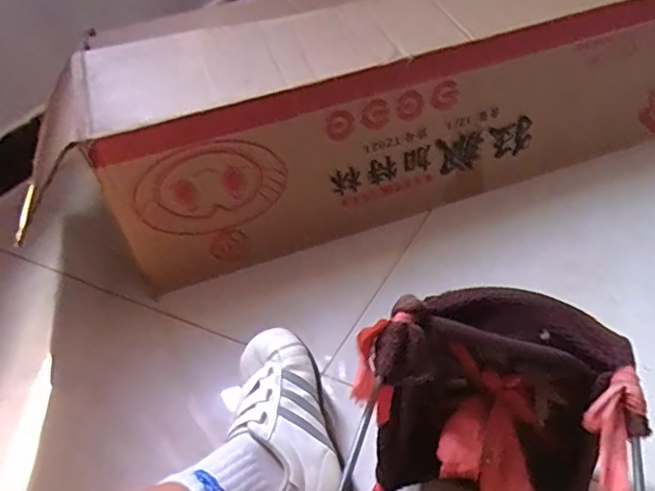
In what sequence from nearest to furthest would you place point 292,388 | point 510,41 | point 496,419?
point 496,419
point 292,388
point 510,41

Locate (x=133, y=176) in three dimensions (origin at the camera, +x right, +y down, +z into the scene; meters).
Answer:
(-0.247, -0.088, 0.774)

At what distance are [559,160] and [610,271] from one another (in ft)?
0.787

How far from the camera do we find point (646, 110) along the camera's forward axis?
3.089 feet

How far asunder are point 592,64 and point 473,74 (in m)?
0.205

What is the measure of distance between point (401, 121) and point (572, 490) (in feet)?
1.673

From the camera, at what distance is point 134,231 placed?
862mm

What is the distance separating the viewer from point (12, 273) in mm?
1020

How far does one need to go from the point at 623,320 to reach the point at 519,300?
1.028 feet

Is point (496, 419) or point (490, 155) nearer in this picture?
point (496, 419)

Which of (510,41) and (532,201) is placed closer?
(510,41)

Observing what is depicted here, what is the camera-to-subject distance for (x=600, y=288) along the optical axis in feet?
2.549

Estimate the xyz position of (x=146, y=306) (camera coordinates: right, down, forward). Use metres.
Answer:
(-0.275, 0.093, 0.921)

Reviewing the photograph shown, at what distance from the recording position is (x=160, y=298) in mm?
921

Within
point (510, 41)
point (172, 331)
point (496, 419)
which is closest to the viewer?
point (496, 419)

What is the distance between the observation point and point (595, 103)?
0.911 m

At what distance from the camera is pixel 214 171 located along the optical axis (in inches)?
31.46

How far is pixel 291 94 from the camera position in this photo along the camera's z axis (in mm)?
754

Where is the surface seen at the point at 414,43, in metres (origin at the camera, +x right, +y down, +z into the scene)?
(0.119, -0.274, 0.796)

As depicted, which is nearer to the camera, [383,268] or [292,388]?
[292,388]

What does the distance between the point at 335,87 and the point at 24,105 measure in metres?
0.701

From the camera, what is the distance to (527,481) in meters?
0.545

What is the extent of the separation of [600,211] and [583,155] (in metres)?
0.123
